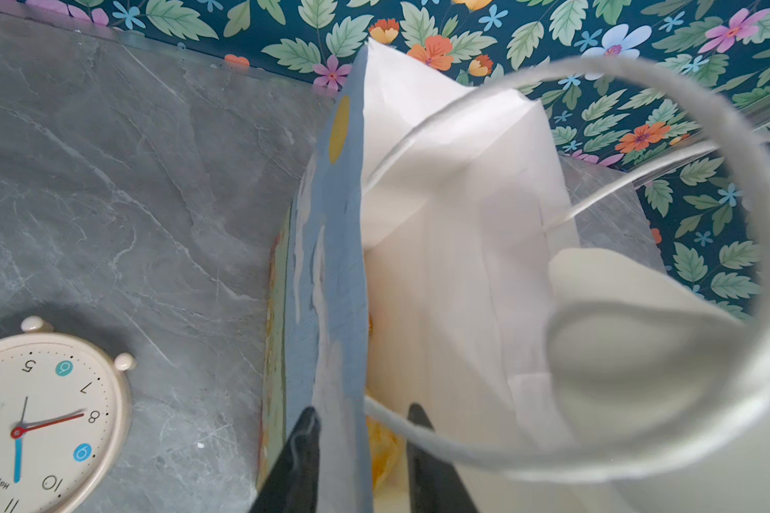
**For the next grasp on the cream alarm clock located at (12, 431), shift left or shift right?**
left

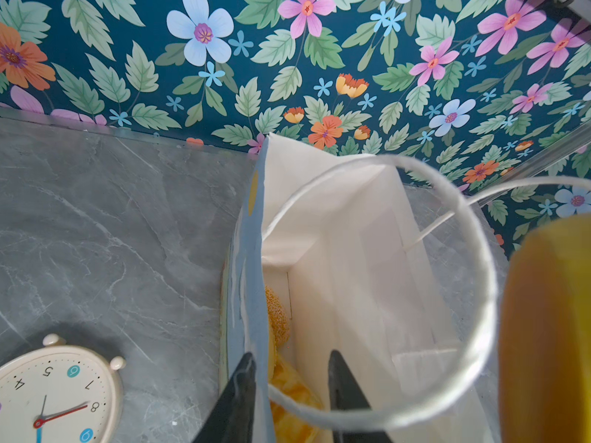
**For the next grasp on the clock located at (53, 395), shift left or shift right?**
left

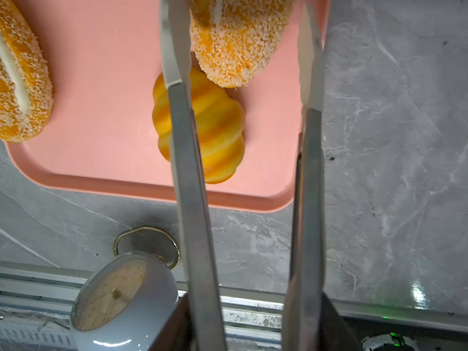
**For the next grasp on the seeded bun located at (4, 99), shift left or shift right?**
left

